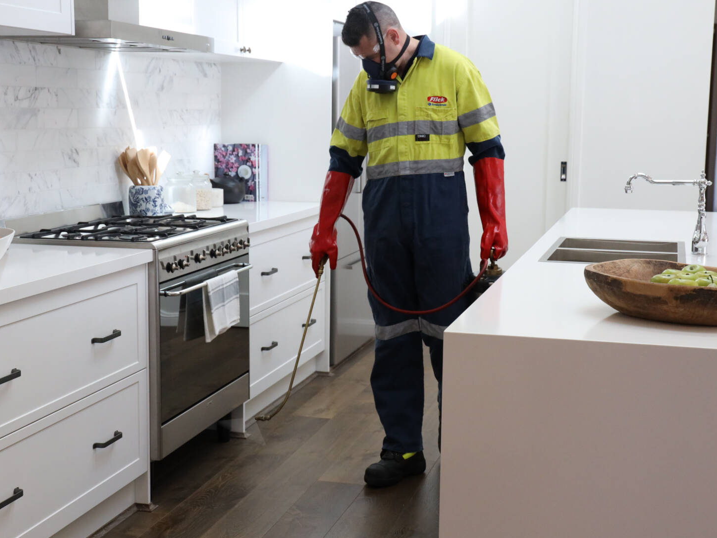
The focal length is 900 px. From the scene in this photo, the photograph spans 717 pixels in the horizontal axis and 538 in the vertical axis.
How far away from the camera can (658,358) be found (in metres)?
1.53

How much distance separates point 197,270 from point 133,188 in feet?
2.30

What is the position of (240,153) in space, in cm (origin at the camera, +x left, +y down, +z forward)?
(57, -56, 435)

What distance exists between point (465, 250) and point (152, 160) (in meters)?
1.40

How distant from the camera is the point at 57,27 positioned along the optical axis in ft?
8.76

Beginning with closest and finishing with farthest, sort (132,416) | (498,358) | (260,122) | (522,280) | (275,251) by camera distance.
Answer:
(498,358) → (522,280) → (132,416) → (275,251) → (260,122)

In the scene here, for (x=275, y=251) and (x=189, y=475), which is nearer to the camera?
(x=189, y=475)

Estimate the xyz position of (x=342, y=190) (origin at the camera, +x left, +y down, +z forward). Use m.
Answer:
(0.06, -0.27, 3.04)

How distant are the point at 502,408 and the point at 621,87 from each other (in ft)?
12.0

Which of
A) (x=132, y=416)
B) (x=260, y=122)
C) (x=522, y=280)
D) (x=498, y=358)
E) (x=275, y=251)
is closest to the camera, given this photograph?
(x=498, y=358)

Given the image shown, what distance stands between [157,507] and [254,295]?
99 cm

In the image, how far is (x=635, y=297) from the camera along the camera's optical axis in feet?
5.51

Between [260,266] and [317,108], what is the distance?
1075 millimetres

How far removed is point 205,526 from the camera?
269 cm

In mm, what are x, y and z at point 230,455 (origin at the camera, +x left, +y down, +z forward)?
(471, 684, 3305)

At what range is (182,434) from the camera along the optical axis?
2.98 metres

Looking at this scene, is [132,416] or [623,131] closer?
[132,416]

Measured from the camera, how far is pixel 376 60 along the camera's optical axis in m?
2.86

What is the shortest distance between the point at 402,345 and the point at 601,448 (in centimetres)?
149

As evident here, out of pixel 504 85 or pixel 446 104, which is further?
pixel 504 85

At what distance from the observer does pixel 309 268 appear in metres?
4.15

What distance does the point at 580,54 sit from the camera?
4.93m

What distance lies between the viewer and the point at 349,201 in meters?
4.46
